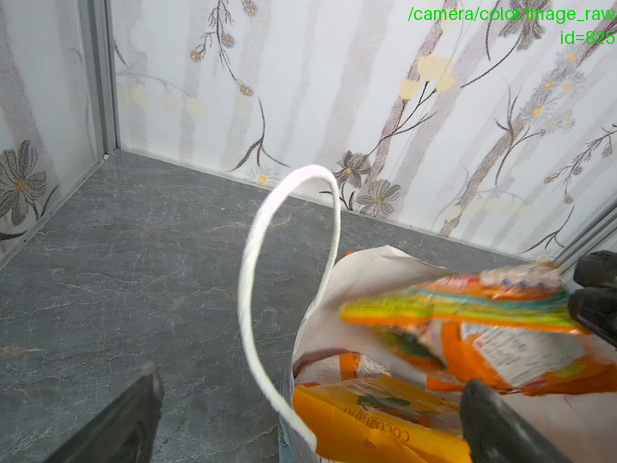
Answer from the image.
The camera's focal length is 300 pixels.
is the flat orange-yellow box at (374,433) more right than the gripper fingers Yes
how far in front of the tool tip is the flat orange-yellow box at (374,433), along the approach ~1.5 inches
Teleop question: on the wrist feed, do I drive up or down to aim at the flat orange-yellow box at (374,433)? Down
